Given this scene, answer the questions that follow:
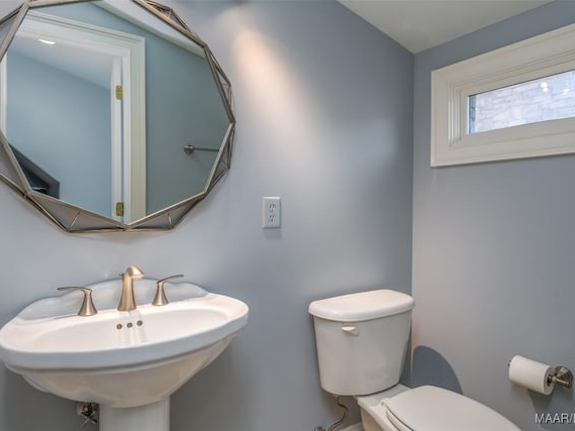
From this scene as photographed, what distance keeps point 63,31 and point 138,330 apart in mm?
910

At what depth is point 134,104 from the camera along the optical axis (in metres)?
1.14

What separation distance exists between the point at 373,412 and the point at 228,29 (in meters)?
1.56

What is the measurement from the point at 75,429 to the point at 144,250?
1.87ft

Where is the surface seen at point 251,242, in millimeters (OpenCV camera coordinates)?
(-143, 106, 1380)

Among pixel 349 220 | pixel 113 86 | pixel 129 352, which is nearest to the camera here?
pixel 129 352

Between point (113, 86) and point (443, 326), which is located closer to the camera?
point (113, 86)

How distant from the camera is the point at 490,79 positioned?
5.34 feet

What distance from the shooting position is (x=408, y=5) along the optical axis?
157 cm

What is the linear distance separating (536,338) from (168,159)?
1587mm

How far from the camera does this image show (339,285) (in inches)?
64.4

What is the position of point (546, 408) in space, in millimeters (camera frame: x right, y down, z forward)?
(1010, 755, 1427)

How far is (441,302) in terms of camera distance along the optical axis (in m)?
1.81

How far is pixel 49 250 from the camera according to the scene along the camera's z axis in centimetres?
102

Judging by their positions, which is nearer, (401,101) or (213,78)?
(213,78)

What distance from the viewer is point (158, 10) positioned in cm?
117

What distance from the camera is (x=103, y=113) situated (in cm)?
109

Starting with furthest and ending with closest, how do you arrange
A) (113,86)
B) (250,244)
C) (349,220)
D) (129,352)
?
(349,220)
(250,244)
(113,86)
(129,352)

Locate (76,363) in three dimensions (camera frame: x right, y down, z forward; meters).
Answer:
(-0.43, 0.30, 0.72)

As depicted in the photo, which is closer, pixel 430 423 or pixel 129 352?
pixel 129 352

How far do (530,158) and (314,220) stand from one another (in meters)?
0.92

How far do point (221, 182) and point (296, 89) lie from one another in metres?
0.53

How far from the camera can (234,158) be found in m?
1.34
